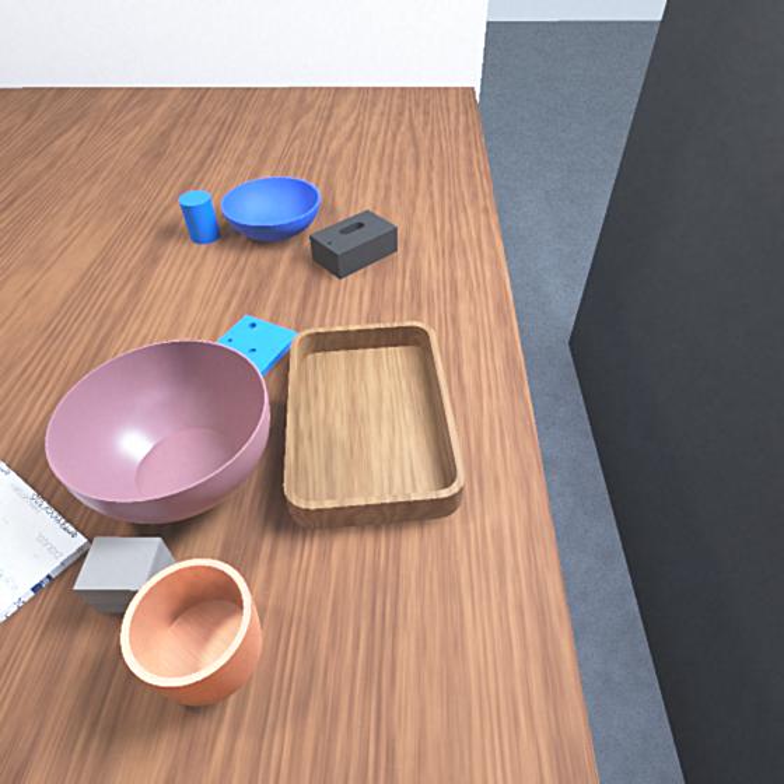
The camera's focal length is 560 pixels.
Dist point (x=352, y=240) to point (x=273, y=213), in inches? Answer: 7
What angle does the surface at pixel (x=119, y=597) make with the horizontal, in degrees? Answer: 90
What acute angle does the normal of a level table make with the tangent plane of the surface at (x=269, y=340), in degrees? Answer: 90
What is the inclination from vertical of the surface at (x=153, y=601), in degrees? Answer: 1
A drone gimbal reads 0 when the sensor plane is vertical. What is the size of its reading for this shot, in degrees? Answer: 47
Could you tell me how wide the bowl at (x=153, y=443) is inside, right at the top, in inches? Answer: 7
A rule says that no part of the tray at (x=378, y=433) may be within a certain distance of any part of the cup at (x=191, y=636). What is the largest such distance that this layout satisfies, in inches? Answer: 3
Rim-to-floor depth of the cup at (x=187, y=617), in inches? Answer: 2
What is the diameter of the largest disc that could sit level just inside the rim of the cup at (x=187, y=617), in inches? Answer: 3
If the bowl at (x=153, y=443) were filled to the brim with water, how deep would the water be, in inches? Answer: 3
